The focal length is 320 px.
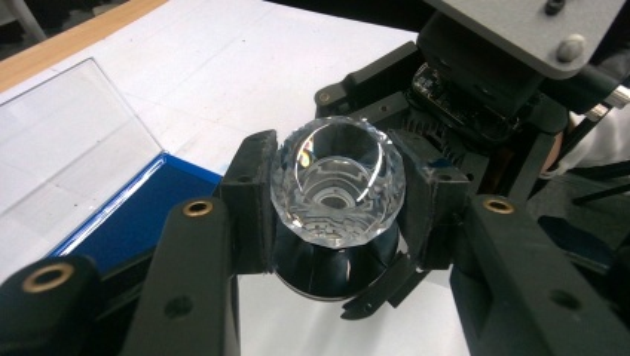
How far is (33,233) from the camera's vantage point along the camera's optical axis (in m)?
0.232

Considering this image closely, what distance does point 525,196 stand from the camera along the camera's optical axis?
12.5 cm

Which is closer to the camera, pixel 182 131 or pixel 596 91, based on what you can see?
pixel 596 91

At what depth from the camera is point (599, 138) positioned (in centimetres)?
19.4

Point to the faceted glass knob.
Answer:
(338, 181)

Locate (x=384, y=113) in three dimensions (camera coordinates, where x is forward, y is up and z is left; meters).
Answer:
(0.146, 0.029, -0.031)

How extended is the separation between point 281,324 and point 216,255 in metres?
0.158

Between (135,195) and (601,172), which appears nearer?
(135,195)

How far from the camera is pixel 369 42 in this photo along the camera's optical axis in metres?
0.438

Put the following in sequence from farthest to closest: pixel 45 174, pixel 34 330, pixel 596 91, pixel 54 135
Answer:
1. pixel 45 174
2. pixel 54 135
3. pixel 596 91
4. pixel 34 330

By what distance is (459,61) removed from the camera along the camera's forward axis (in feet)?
0.360

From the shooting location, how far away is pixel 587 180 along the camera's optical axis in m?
1.185

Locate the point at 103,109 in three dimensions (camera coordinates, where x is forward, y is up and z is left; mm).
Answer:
(230, 50, 153)

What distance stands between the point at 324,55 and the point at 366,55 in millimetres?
54

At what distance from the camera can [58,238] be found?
23.1cm

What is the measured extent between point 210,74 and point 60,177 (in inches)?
7.22

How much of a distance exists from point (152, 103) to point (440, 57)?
31.0 cm

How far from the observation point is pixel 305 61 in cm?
39.8
